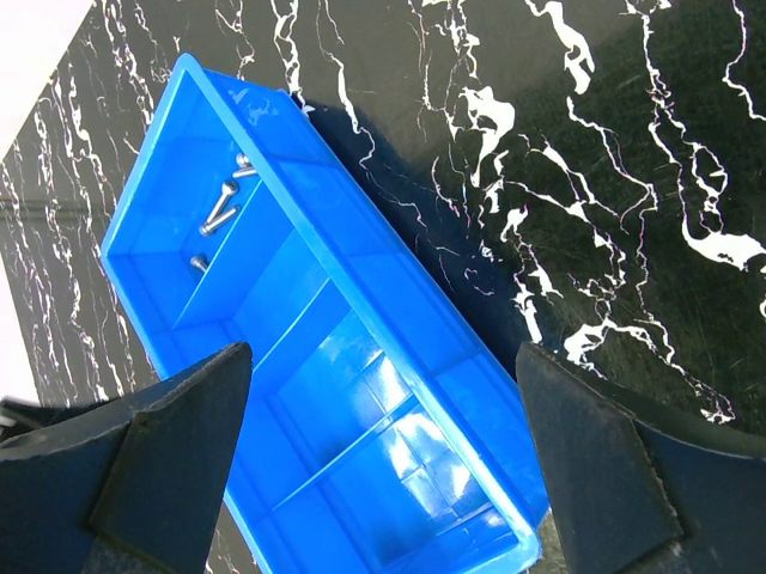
Along the approach axis only, how far from the fingertips to the bright blue rectangular plastic tray located at (384, 459)?
1: 0.7 cm
2: 1.3 cm
3: 4.5 cm
4: 2.4 cm
3
